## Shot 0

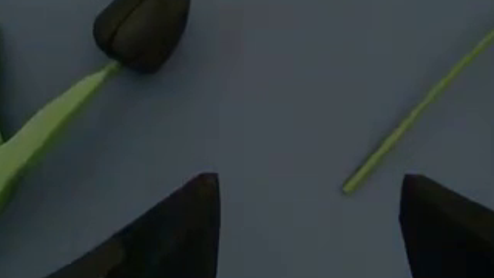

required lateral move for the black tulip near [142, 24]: left
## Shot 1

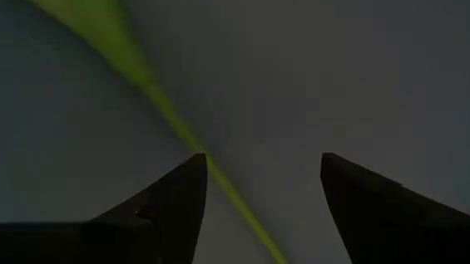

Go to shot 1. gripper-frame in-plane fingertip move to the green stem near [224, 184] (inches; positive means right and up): [-1, -1]
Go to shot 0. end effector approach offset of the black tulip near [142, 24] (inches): 5
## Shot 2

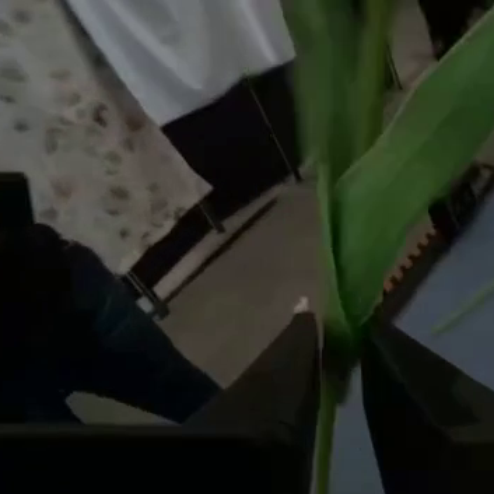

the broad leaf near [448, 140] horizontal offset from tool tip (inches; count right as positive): 1
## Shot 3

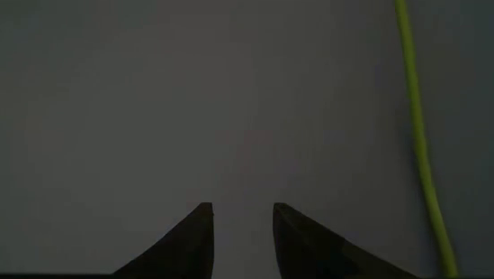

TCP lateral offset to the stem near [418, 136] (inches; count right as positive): 3
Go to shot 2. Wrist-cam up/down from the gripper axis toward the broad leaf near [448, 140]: up
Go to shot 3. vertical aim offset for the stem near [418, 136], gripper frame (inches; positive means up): 1
